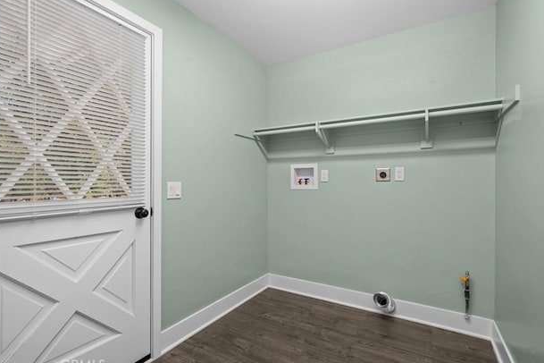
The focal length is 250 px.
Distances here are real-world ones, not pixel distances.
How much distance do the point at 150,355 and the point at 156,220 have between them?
88cm

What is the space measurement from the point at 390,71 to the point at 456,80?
0.50 metres

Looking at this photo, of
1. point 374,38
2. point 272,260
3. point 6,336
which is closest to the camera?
point 6,336

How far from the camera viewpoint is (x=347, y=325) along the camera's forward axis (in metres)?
2.05

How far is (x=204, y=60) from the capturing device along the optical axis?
2.09 meters

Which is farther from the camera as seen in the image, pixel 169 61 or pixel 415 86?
pixel 415 86

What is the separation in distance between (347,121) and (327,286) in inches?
63.0

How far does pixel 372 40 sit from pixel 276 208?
1.88m

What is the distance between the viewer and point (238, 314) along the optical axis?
223 cm

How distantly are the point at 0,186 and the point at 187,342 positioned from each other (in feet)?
4.83

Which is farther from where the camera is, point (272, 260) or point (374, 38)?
point (272, 260)

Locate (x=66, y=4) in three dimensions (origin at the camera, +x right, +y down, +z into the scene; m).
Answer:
(-1.04, -0.89, 1.29)

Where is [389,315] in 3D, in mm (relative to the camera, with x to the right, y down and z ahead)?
(1013, 1155, 2191)

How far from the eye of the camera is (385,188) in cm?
224

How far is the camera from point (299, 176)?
2687 mm

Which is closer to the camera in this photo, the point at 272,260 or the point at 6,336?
the point at 6,336

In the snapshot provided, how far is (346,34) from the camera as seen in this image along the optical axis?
226 cm

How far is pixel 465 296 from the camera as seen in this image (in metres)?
1.92

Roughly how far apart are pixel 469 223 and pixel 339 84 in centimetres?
161

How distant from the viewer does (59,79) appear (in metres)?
1.26

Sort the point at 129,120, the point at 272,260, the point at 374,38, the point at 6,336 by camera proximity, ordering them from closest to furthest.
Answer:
the point at 6,336 → the point at 129,120 → the point at 374,38 → the point at 272,260

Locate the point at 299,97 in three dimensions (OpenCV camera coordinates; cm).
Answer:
(29, -89, 268)

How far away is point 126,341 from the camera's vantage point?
1.55 meters
